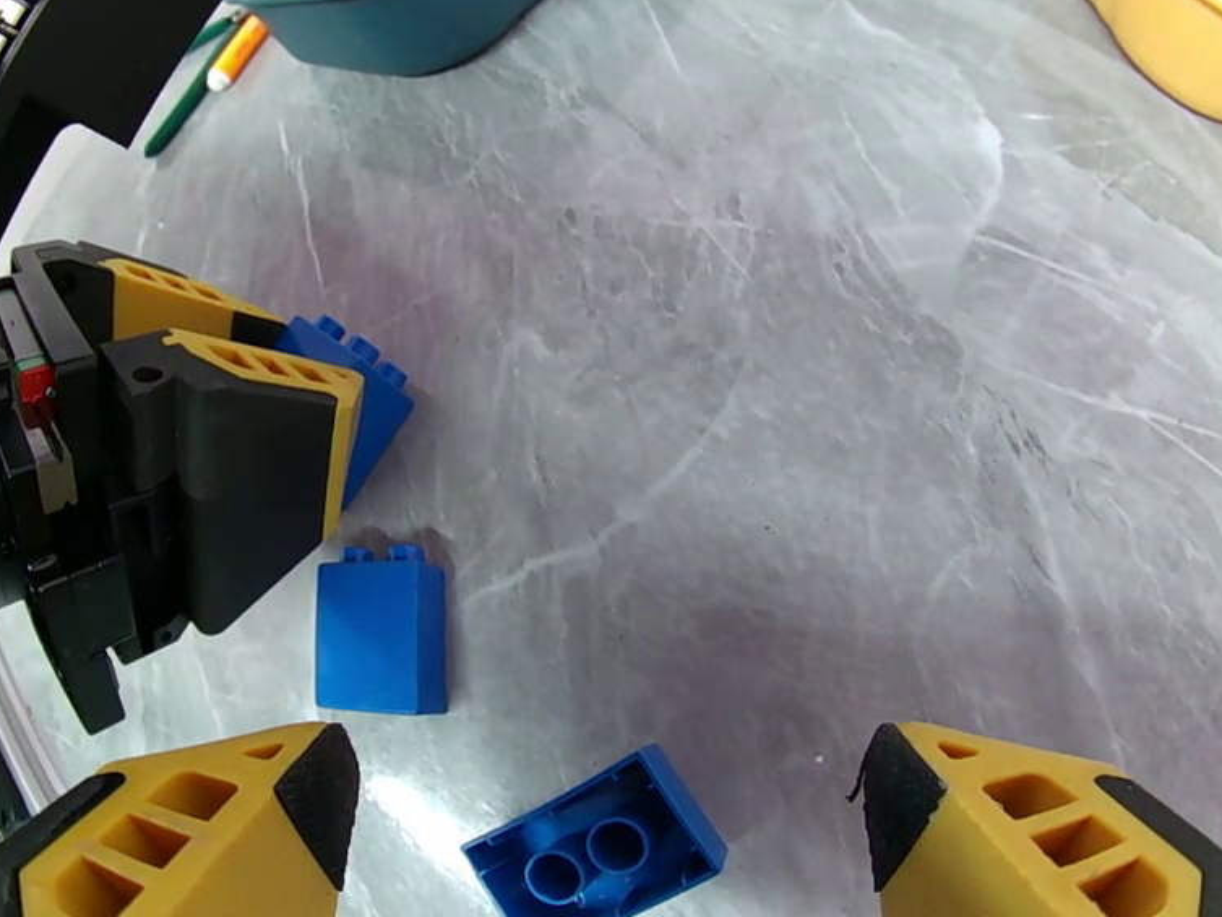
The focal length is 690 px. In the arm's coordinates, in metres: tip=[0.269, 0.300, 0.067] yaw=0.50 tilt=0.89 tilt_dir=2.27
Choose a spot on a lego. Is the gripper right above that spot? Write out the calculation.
Lego: pixel (628, 839)
Where the gripper would land: (672, 741)
Offset right in the picture ≈ -0.008 m
Offset up in the picture ≈ -0.021 m
Picture right, in the arm's axes = (cos(yaw), sin(yaw)) = (cos(0.50), sin(0.50)) = (0.878, 0.479)
Picture up, in the arm's axes = (-sin(yaw), cos(yaw)) = (-0.479, 0.878)
Move = offset right * picture right + offset up * picture up = -0.008 * (0.878, 0.479) + (-0.021) * (-0.479, 0.878) = (0.003, -0.022) m
Goal = tip + move = (0.269, 0.300) + (0.003, -0.022) = (0.272, 0.278) m
Distance to move = sqrt(0.003^2 + (-0.022)^2) = 0.022 m
Lined up (within 0.02 m)? 0.022 >= 0.02, so no
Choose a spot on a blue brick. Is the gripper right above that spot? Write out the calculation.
Blue brick: pixel (380, 611)
Where the gripper would land: (672, 741)
Offset right in the picture ≈ -0.069 m
Offset up in the picture ≈ 0.030 m
Picture right, in the arm's axes = (cos(yaw), sin(yaw)) = (cos(0.50), sin(0.50)) = (0.878, 0.479)
Picture up, in the arm's axes = (-sin(yaw), cos(yaw)) = (-0.479, 0.878)
Move = offset right * picture right + offset up * picture up = -0.069 * (0.878, 0.479) + 0.030 * (-0.479, 0.878) = (-0.075, -0.007) m
Goal = tip + move = (0.269, 0.300) + (-0.075, -0.007) = (0.194, 0.293) m
Distance to move = sqrt((-0.075)^2 + (-0.007)^2) = 0.075 m
Lined up (within 0.02 m)? 0.075 >= 0.02, so no
